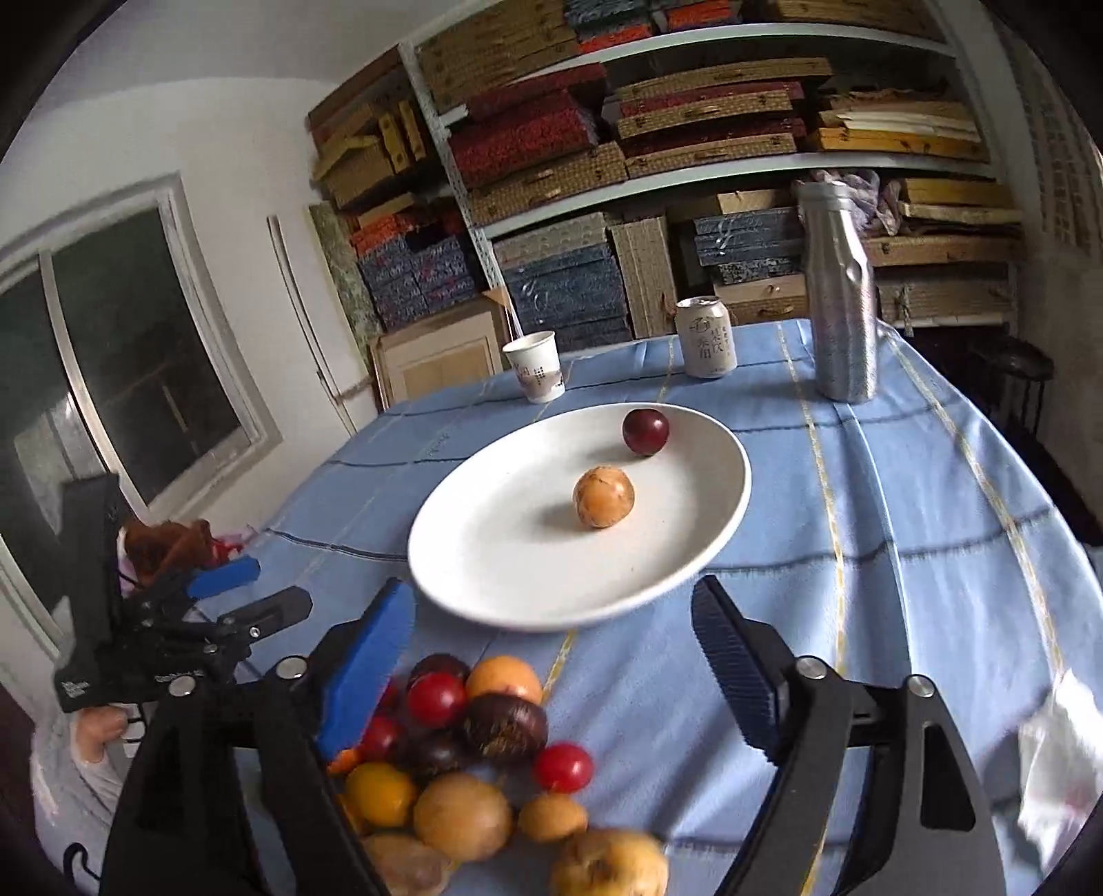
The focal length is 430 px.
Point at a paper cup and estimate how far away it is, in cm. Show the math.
Location: (537, 366)
Edge pixels: (517, 378), (559, 357)
Size in pixels = sqrt((559 - 517)^2 + (378 - 357)^2) = 47 px
True size ≈ 6.1 cm
Depth = focal length * true size / size in pixels = 430 * 6.1 / 47 = 55.8 cm
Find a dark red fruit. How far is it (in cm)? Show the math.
Location: (645, 431)
Edge pixels: (645, 408), (645, 457)
Size in pixels = 457 - 408 = 49 px
True size ≈ 4.1 cm
Depth = focal length * true size / size in pixels = 430 * 4.1 / 49 = 36.0 cm
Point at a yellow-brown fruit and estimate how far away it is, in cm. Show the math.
Location: (602, 507)
Edge pixels: (576, 510), (631, 482)
Size in pixels = sqrt((631 - 576)^2 + (510 - 482)^2) = 62 px
True size ≈ 4.3 cm
Depth = focal length * true size / size in pixels = 430 * 4.3 / 62 = 29.8 cm
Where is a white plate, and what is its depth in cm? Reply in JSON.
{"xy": [483, 552], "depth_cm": 31.6}
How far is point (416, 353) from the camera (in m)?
1.495
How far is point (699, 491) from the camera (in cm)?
29.3
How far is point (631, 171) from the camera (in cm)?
101.5
